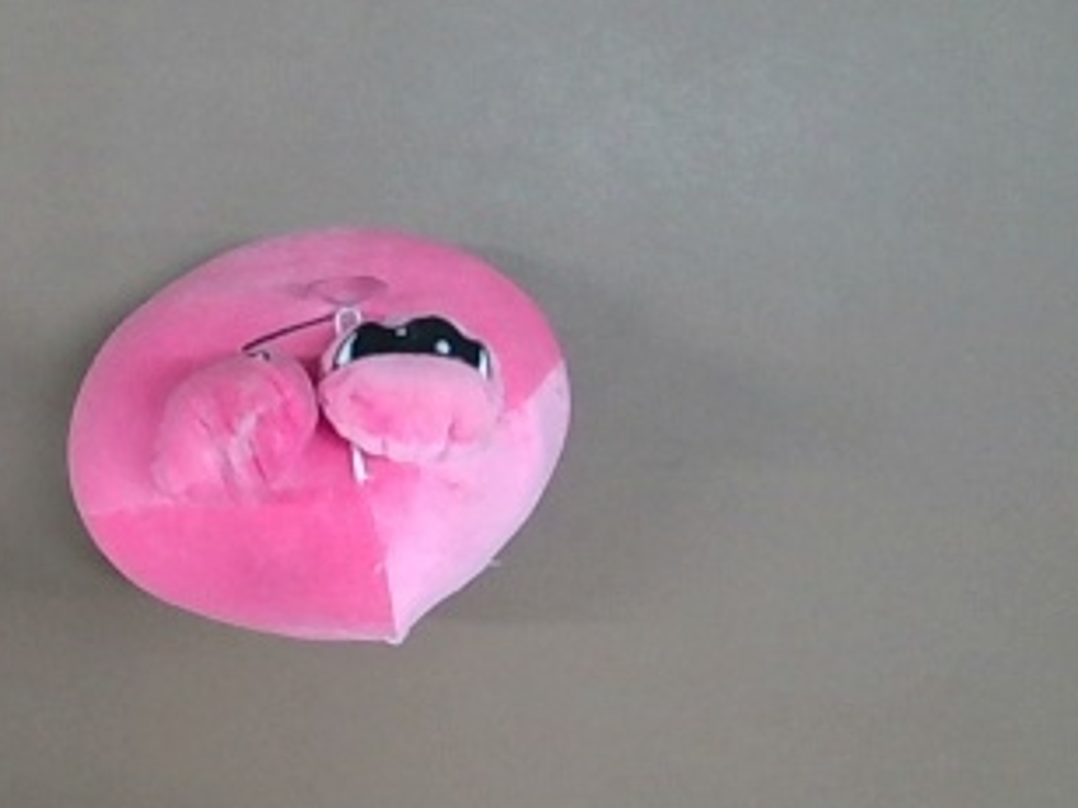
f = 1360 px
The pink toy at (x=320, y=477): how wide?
7.2 in
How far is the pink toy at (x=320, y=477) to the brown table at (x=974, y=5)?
13.0 in
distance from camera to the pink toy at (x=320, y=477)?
17.6 in
